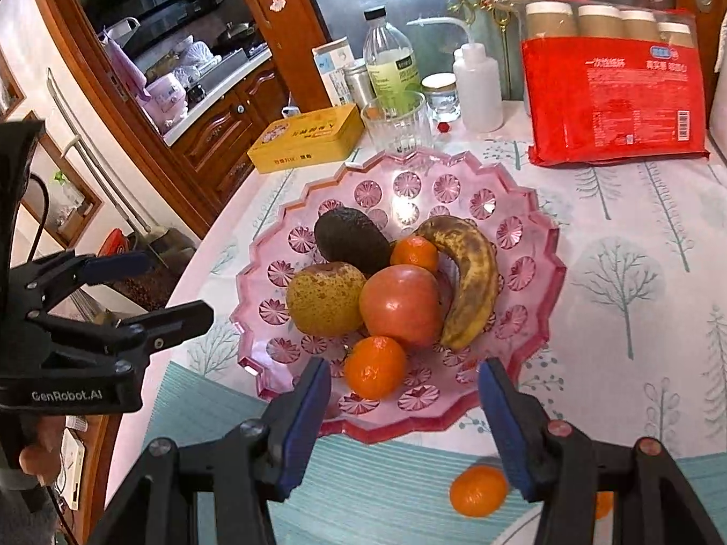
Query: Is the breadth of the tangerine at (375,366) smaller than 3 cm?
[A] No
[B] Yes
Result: A
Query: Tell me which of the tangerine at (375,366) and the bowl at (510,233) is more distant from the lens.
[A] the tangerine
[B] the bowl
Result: B
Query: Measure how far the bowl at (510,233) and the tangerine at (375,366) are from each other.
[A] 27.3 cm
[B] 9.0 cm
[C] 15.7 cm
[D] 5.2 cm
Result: C
